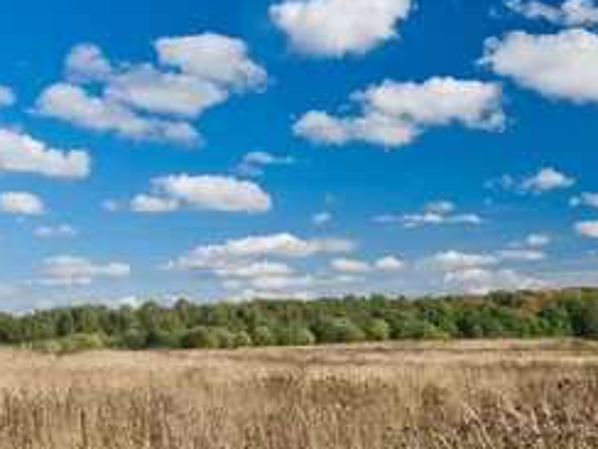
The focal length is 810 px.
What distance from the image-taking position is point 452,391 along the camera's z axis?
52.5 feet

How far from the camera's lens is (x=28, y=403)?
13459 mm

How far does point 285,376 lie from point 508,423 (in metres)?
14.2

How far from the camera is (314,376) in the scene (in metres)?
20.5

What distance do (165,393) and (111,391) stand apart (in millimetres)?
2222

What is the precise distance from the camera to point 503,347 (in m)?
59.0

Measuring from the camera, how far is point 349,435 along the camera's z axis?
921 cm

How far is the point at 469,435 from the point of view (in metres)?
6.13

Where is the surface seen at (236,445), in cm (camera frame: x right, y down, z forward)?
(-68, 242, 862)

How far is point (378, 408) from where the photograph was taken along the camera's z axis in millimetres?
12746

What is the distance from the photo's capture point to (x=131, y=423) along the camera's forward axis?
12792 millimetres

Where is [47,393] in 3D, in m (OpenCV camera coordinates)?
(-4.90, 3.33, 15.48)

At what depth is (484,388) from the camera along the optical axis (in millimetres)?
15523

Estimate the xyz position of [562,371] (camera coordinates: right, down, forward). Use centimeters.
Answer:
(686, 387, 2077)
